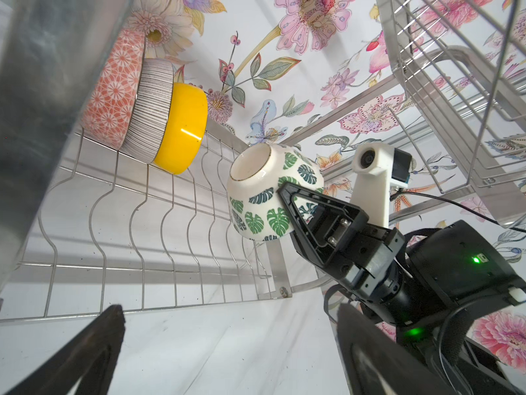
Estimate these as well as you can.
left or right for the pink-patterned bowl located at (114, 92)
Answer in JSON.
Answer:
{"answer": "left"}
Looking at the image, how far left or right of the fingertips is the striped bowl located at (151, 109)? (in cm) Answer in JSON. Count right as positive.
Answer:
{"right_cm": -7.8}
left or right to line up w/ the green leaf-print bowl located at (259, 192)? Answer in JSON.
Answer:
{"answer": "right"}
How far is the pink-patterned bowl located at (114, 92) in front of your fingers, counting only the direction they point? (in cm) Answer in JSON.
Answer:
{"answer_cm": 14.4}
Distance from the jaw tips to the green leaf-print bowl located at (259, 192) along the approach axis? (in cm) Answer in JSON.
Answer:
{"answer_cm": 13.0}
